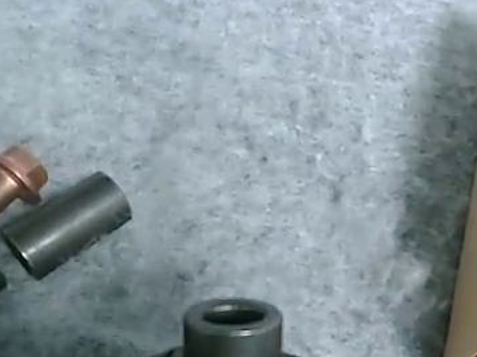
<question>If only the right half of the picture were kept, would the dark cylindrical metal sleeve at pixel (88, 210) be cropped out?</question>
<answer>yes</answer>
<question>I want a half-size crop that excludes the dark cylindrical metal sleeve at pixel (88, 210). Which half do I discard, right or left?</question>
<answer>left</answer>
